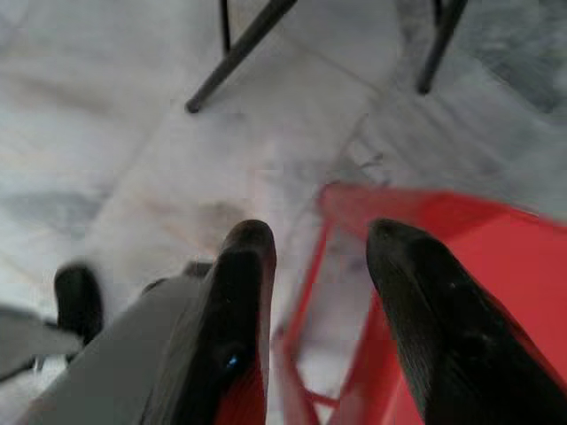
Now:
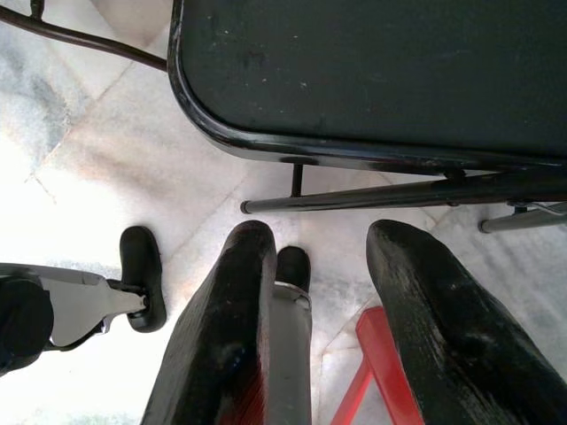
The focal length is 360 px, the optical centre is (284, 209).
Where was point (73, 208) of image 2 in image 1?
[16, 139]
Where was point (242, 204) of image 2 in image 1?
[189, 103]
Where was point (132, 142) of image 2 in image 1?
[65, 62]
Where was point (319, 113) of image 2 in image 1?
out of view
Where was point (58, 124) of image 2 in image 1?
out of view
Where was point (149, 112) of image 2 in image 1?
[77, 29]
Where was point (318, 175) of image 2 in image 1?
[257, 66]
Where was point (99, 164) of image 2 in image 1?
[35, 89]
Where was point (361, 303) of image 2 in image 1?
[319, 182]
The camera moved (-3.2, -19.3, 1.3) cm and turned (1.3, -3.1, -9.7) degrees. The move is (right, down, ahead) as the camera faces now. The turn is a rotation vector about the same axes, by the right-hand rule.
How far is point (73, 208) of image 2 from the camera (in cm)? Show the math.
Match in image 1: (16, 139)
Lens distortion: small
Without the rotation = (16, 139) rotated by (-1.3, 3.1, 9.7) degrees = (60, 109)
Disparity in y = 109 − 208 = -99 px
Pixels from centre = 109 − 209 = -100 px
Depth = (focal length × move down − pixels from centre × move ahead) ÷ disparity = (360 × (-19.3) − (-100) × 1.3) ÷ (-99) = (-6948 − (-130)) ÷ (-99) = -6818 ÷ (-99) = 68.9 cm
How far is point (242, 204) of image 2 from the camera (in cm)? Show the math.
Match in image 1: (189, 103)
Lens distortion: small
Without the rotation = (189, 103) rotated by (-1.3, 3.1, 9.7) degrees = (228, 100)
Disparity in y = 100 − 204 = -104 px
Pixels from centre = 100 − 209 = -109 px
Depth = (focal length × move down − pixels from centre × move ahead) ÷ disparity = (360 × (-19.3) − (-109) × 1.3) ÷ (-104) = (-6948 − (-141.7)) ÷ (-104) = -6806.3 ÷ (-104) = 65.4 cm
